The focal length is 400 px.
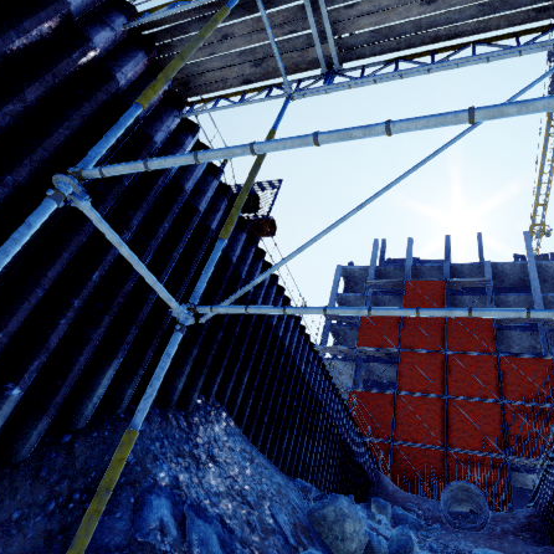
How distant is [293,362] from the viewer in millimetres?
11654

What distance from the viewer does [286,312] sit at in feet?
10.7

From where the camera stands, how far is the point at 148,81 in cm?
646

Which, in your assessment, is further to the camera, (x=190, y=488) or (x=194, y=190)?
(x=194, y=190)

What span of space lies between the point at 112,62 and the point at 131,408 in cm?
504

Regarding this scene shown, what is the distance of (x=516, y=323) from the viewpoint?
113ft

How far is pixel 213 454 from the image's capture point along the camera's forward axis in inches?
261

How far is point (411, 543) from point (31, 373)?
9.84 metres

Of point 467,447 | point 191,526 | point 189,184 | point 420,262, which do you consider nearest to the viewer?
point 191,526

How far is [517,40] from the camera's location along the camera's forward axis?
15.7 feet

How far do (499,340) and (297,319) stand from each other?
106 feet

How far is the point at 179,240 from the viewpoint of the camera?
7003mm

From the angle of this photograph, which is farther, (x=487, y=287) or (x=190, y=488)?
(x=487, y=287)

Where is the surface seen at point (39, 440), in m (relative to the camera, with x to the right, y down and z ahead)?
(-2.69, 1.85, 4.77)

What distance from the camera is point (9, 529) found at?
3.97 meters

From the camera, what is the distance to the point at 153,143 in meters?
6.42

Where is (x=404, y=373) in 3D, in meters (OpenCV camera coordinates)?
(11.01, 8.22, 33.70)

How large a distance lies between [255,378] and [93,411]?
4.42 meters

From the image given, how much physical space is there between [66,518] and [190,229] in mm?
4508

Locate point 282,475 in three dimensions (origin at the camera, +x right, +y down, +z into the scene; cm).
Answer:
(17, 480, 982)

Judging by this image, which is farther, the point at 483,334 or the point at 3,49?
the point at 483,334

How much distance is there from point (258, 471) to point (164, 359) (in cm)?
506

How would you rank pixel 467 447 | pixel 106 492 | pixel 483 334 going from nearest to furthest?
1. pixel 106 492
2. pixel 467 447
3. pixel 483 334
